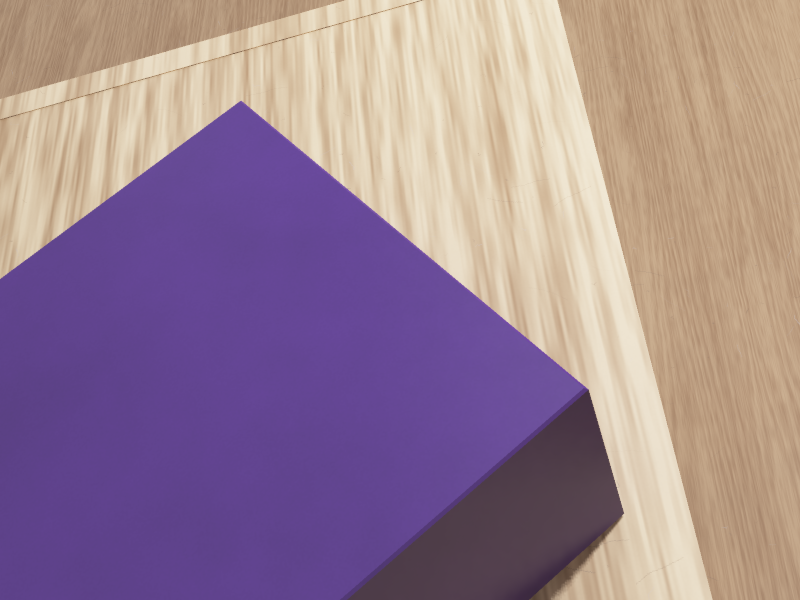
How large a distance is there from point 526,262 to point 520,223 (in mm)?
19

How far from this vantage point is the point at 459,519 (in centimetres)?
29.1

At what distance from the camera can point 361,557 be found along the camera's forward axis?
28.4 cm

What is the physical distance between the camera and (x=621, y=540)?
34.4 centimetres

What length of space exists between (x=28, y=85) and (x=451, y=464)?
96.3cm

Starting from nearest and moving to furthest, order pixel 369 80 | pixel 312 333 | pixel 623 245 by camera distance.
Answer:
pixel 312 333 → pixel 369 80 → pixel 623 245

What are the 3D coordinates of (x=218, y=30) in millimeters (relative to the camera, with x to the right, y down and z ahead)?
(-172, -255, 1111)

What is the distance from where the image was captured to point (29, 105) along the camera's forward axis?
1.818ft

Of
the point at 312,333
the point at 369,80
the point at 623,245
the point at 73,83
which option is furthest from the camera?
the point at 623,245

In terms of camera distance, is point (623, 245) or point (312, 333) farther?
point (623, 245)

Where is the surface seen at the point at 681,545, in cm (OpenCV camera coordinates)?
(8.1, 7.1, 33.8)

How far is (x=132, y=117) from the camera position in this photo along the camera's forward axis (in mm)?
528

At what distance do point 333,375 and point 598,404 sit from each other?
0.10 meters

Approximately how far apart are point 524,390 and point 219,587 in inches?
3.56

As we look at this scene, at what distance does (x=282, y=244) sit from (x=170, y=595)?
11.1 centimetres

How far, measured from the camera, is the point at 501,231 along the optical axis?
0.43m

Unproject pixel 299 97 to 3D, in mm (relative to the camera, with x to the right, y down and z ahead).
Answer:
(-43, -87, 504)

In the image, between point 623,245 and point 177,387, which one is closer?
point 177,387

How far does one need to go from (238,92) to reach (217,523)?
0.26 meters

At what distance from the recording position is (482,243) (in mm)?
427

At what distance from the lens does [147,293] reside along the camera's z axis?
14.06 inches

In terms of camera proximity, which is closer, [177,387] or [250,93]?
[177,387]

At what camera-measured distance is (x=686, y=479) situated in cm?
70.8
